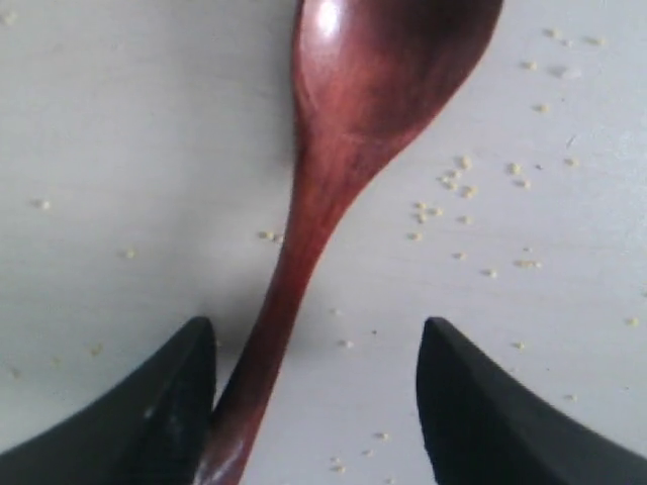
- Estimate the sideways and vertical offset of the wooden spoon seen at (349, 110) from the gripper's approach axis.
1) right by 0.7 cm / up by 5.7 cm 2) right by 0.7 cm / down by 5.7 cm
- 1
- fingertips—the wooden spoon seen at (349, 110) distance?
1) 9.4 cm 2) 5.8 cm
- 2
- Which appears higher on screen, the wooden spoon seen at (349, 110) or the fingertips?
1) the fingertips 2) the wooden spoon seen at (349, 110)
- 2
